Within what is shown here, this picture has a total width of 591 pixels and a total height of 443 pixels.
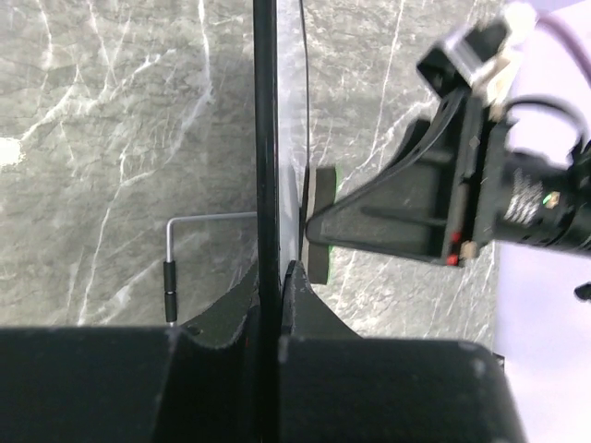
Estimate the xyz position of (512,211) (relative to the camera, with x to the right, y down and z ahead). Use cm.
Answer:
(13.2, -0.7, 21.6)

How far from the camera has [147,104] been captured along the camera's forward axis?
0.987 ft

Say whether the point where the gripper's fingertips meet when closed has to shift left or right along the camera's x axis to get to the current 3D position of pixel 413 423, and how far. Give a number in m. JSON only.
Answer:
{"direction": "right", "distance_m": 0.016}

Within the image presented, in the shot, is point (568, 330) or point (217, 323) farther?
point (568, 330)

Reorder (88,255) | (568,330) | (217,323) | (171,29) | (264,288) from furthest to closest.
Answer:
(568,330), (171,29), (88,255), (264,288), (217,323)

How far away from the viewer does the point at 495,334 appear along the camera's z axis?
0.773m

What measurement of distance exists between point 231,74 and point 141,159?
0.390ft

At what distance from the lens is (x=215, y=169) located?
343 millimetres

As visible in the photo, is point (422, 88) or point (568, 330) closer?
point (422, 88)

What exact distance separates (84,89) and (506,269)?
2.617 feet

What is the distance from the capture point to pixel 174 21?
30.7cm

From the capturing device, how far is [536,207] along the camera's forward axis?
0.217 metres

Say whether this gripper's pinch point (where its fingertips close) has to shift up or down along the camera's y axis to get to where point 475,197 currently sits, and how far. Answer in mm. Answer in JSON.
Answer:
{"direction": "up", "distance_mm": 33}

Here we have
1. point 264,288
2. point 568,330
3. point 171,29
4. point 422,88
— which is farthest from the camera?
point 568,330

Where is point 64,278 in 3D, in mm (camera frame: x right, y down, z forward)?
(-177, 42, 276)

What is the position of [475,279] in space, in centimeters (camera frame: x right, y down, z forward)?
(34.0, 10.4, 67.4)

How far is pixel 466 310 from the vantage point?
0.666m

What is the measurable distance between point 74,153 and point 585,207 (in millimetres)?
351

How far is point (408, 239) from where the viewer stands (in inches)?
8.52

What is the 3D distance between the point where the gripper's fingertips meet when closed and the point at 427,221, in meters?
0.106

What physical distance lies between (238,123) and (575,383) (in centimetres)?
79.0

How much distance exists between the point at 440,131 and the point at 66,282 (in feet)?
0.940

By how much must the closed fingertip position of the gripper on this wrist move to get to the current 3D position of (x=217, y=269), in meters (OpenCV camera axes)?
(-0.069, 0.027, 0.204)

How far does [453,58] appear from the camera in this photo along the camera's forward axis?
0.232m

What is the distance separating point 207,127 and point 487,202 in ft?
0.796

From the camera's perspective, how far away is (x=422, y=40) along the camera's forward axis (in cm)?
51.2
